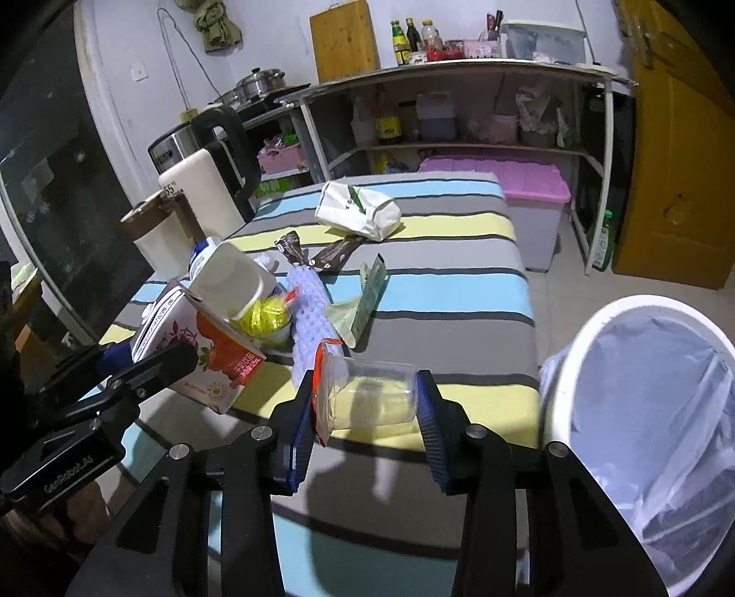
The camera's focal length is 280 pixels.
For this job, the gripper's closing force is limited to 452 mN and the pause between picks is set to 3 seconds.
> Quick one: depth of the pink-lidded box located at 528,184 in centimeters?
71.5
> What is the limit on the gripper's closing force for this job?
The gripper's closing force is limited to 452 mN.
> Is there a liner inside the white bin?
Yes, the white bin has a translucent bag inside it.
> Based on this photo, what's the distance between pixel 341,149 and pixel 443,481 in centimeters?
124.9
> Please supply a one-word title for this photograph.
Tidying
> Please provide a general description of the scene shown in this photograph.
A black gripper holds a clear plastic container above a table covered with a striped cloth, on which various wrappers, packages and other items are scattered. A white bin lined with a translucent bag stands to the right. Shelving with bottles and containers, a purple-pink storage box and a wooden door are visible in the background.
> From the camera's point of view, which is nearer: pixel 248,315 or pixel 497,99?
pixel 248,315
